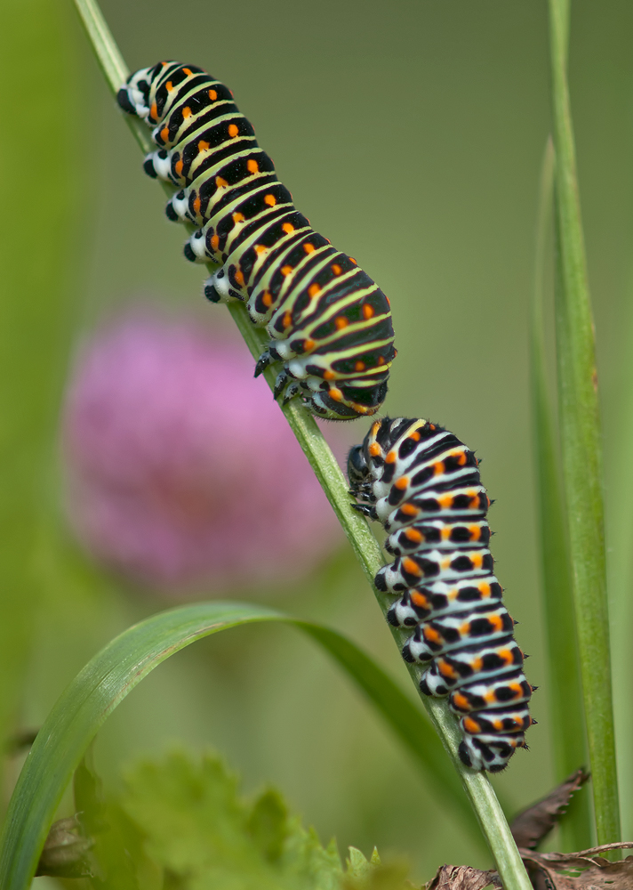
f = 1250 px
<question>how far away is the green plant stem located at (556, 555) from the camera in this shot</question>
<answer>11.2 centimetres</answer>
